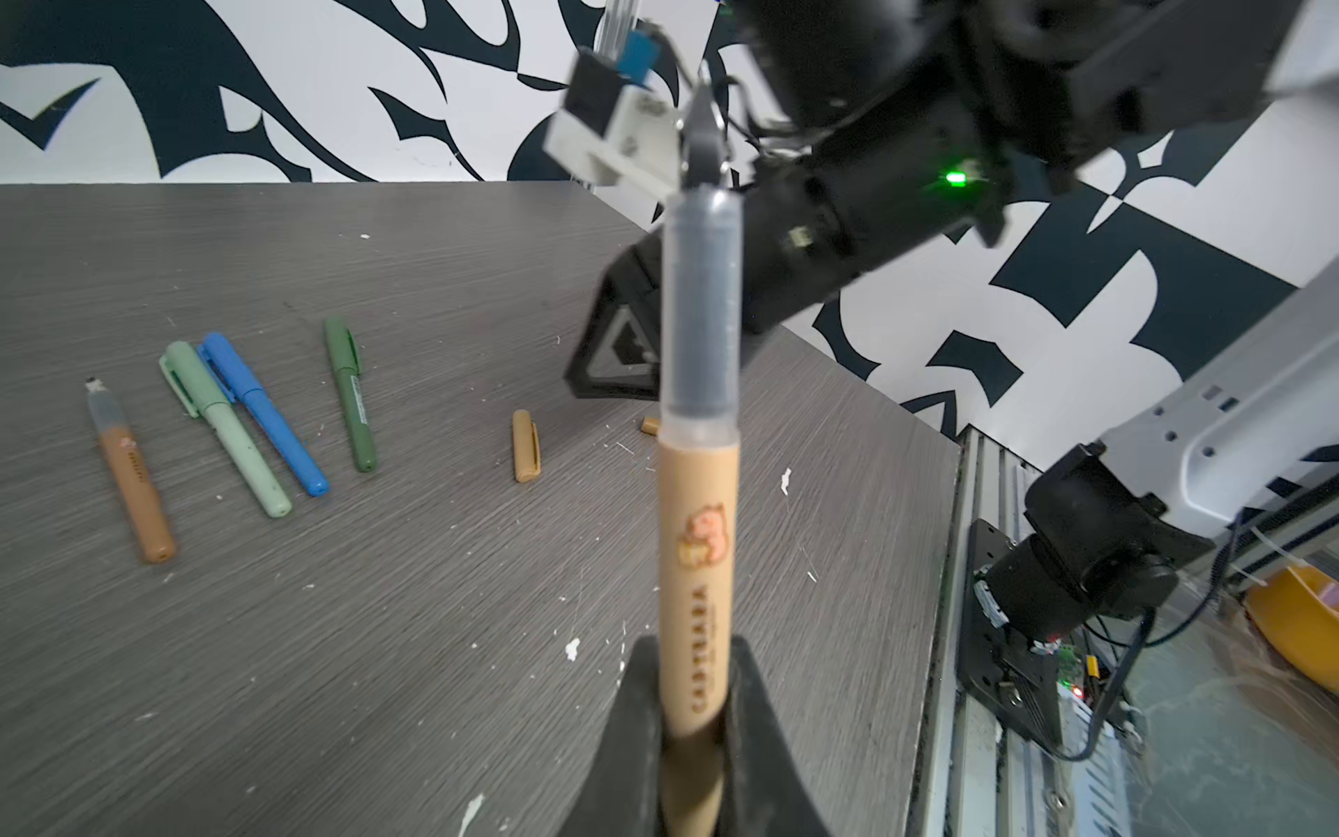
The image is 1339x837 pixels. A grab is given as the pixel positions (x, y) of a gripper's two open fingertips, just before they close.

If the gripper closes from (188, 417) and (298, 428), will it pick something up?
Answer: No

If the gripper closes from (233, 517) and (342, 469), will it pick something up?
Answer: No

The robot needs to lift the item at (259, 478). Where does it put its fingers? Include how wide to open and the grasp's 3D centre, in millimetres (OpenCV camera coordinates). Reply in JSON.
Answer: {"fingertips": [[186, 440], [296, 408]], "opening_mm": 50, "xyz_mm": [-259, 13, 273]}

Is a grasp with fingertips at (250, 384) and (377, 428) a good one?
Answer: No

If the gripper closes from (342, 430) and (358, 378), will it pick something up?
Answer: No

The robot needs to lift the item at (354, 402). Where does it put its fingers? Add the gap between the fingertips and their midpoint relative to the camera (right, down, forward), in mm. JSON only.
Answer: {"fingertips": [[317, 395], [380, 389]], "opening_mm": 36, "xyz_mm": [-228, -5, 316]}

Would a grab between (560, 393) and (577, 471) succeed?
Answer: No

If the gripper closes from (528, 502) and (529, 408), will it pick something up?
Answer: Yes

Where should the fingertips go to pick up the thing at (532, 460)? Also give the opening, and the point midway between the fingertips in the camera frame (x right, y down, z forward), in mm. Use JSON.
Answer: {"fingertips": [[497, 449], [552, 451]], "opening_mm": 38, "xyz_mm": [-116, 34, 336]}

